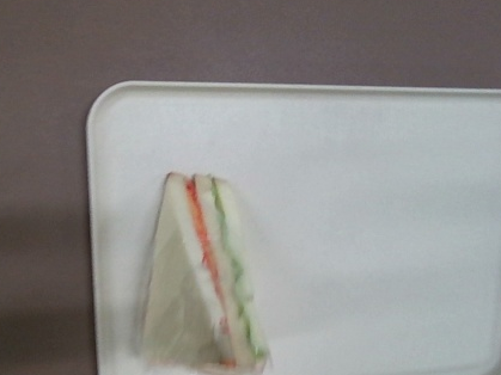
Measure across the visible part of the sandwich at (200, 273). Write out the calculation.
True span: about 14.4 cm
Edge pixels: (195, 174), (206, 374)
Span in the image = sqrt((206 - 195)^2 + (374 - 174)^2) = 200 px
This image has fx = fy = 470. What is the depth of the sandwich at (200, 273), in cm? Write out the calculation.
Depth = focal length * true span / span in the image = 470 * 14.4 / 200 = 33.8 cm
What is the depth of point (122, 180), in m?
0.34
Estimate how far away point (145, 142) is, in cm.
33.9
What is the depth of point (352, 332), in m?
0.40
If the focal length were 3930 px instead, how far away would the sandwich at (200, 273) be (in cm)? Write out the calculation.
Depth = focal length * true span / span in the image = 3930 * 14.4 / 200 = 283.0 cm
